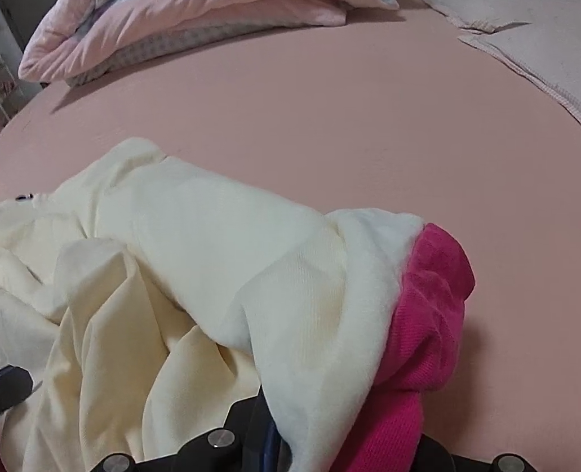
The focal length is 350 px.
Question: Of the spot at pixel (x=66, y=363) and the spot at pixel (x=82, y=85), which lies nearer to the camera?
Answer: the spot at pixel (x=66, y=363)

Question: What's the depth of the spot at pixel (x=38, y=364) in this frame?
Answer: 14.6 centimeters

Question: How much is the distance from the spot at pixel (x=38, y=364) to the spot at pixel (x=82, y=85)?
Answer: 102.0 centimeters

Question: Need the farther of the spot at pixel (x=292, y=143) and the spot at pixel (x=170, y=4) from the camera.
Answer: the spot at pixel (x=170, y=4)

